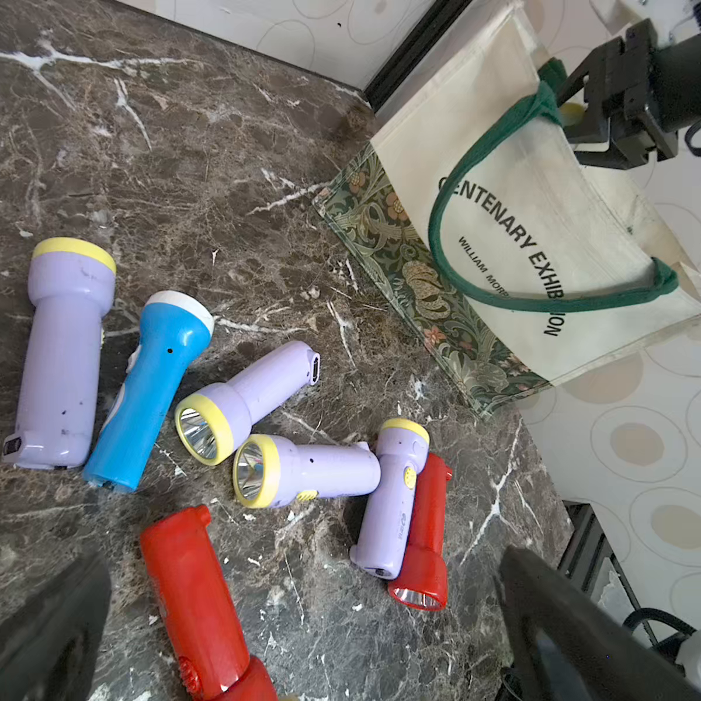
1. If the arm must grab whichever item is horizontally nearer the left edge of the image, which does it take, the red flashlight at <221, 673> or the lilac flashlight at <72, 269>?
The lilac flashlight.
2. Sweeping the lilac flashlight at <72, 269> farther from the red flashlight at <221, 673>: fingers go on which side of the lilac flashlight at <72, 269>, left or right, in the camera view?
Right.
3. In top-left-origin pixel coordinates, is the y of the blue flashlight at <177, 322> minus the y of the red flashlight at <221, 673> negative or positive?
Negative.
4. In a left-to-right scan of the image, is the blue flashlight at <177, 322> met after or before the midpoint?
Before.
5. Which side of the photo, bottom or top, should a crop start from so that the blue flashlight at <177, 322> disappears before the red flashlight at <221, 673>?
Top.
